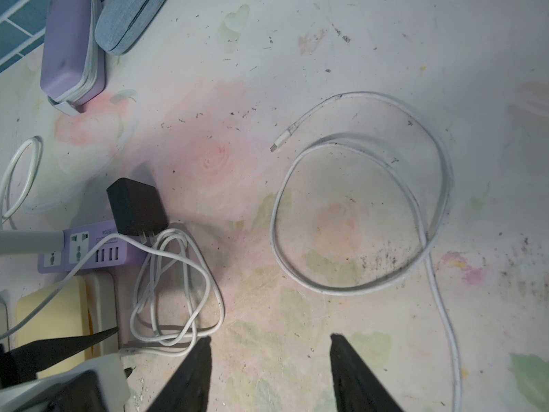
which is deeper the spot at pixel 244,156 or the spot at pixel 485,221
The spot at pixel 244,156
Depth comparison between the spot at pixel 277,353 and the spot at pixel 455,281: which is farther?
The spot at pixel 277,353
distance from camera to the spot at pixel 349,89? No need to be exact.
23 cm
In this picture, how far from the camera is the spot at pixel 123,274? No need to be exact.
28 cm
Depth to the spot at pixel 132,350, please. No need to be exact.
26 cm
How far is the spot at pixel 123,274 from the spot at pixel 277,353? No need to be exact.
21 cm
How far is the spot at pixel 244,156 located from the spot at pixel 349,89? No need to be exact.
12 cm
